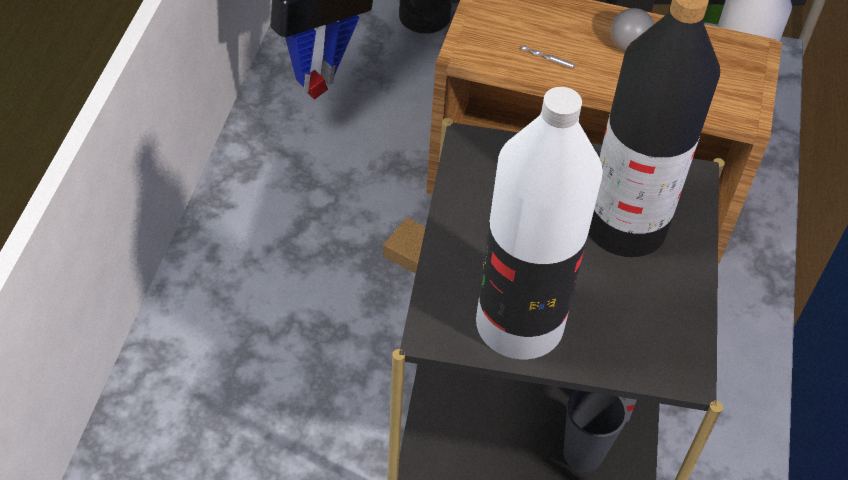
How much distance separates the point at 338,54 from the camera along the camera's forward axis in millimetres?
1586

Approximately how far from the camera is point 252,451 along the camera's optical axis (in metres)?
1.412

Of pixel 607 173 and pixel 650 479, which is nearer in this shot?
pixel 607 173

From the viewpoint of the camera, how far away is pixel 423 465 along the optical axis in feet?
4.585

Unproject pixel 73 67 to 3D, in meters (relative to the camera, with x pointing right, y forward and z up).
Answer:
(-0.925, 3.090, 0.455)

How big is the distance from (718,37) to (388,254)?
0.521 metres

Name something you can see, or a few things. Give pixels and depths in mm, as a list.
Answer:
- cup (593, 420): 1399 mm
- ball (629, 27): 1459 mm

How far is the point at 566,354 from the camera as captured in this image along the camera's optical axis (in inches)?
45.02

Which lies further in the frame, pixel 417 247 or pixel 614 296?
pixel 417 247

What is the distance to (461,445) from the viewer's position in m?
1.416

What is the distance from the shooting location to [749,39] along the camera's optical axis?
5.012ft

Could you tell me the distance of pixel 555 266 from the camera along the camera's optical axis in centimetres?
102.1

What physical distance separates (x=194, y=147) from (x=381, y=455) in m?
0.514

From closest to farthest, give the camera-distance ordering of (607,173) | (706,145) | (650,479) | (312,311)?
1. (607,173)
2. (650,479)
3. (312,311)
4. (706,145)

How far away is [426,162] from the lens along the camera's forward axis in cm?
171.0

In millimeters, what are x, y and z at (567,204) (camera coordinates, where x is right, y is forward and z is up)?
(117, 955, 29)

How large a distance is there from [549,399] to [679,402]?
13.96 inches

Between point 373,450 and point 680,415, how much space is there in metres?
0.387
